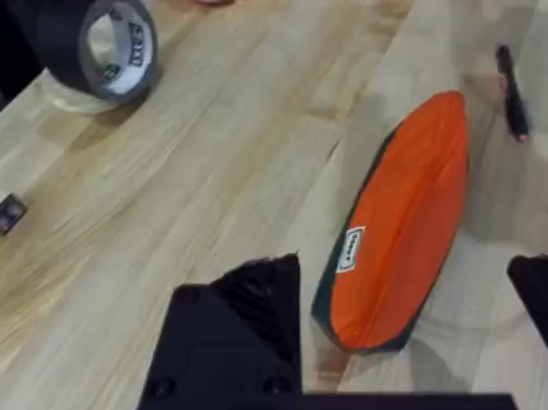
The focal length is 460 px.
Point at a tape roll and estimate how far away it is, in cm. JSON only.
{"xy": [115, 81], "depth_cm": 44.7}
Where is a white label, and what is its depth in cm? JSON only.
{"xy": [348, 254], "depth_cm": 34.6}
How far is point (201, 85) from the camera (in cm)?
48.2
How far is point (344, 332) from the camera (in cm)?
32.7
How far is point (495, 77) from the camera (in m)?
0.50
